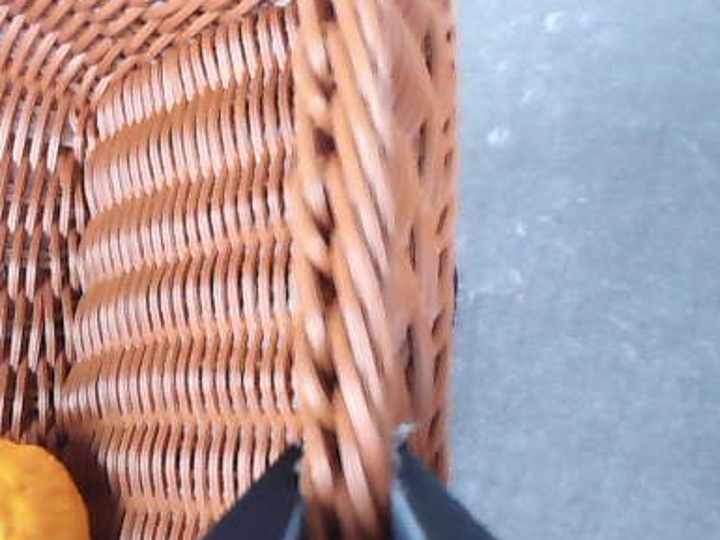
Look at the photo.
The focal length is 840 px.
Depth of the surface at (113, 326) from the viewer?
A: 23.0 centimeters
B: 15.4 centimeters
A
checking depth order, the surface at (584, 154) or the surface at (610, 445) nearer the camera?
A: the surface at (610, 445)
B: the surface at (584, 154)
A
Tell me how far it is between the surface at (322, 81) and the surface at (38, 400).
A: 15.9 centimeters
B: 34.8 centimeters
A
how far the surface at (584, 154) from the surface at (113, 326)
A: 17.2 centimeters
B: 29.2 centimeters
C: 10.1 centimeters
B
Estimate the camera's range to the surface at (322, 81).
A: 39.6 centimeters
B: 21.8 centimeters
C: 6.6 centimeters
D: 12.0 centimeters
D
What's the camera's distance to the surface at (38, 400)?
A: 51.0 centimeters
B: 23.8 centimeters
B
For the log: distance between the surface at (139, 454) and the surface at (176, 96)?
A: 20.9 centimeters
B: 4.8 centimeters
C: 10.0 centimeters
C
